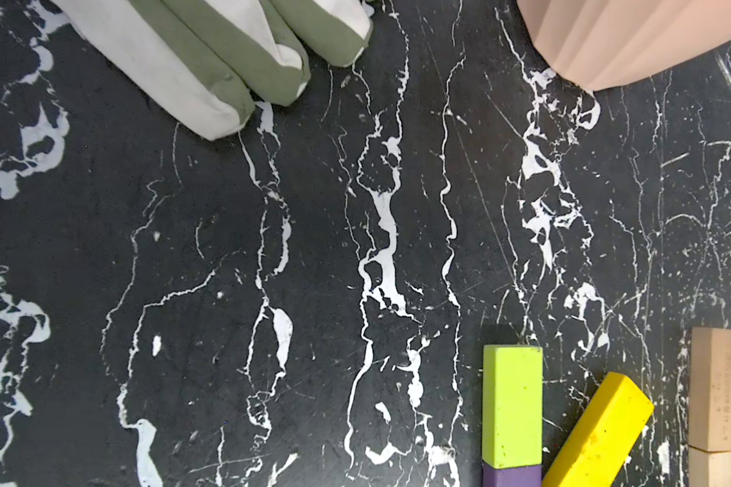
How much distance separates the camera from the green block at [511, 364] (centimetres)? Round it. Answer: 21 centimetres
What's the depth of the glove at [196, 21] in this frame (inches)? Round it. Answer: 7 inches
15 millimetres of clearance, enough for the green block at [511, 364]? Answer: no
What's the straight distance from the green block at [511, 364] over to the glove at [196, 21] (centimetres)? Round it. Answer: 22 centimetres
